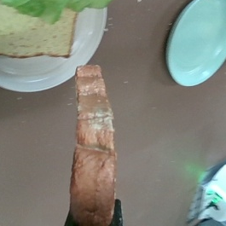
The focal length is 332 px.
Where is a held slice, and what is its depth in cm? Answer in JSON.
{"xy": [95, 158], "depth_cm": 12.6}
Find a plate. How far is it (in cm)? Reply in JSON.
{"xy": [24, 77], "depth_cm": 46.5}
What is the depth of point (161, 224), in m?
0.982
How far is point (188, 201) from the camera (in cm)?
102.6
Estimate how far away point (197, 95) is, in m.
0.779
